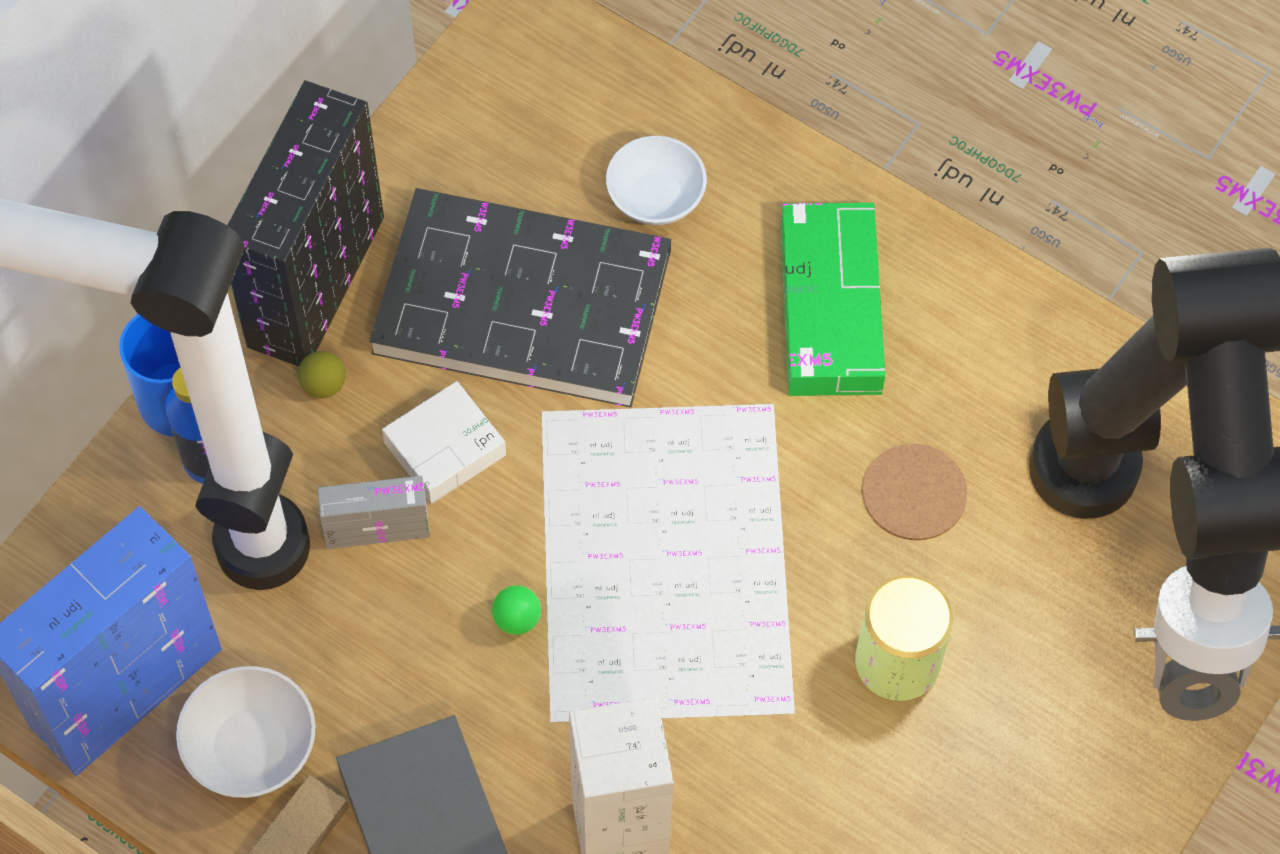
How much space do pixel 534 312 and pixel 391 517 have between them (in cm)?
24.9

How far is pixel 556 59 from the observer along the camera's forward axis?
107.45 inches

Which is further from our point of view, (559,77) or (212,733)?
(559,77)

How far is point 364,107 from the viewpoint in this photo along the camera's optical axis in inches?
97.16

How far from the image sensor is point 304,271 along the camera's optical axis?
2465 millimetres

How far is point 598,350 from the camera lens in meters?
2.564

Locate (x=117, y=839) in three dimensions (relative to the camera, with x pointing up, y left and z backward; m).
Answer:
(-0.483, 0.612, -3.324)

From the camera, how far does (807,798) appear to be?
2407 mm

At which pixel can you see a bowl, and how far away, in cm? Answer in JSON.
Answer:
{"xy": [245, 732], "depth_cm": 242.4}

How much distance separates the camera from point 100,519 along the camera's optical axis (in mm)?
2514

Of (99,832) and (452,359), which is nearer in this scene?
(452,359)

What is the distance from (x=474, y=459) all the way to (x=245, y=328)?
0.243 meters

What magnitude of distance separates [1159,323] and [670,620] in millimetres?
606

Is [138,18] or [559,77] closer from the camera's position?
[138,18]

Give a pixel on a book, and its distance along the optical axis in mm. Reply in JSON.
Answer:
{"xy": [521, 297], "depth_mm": 2587}

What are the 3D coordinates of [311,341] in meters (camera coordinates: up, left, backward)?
(0.077, 0.297, -2.561)

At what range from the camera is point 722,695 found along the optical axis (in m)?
2.447

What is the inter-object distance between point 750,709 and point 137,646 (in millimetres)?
524

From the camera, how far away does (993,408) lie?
2570mm
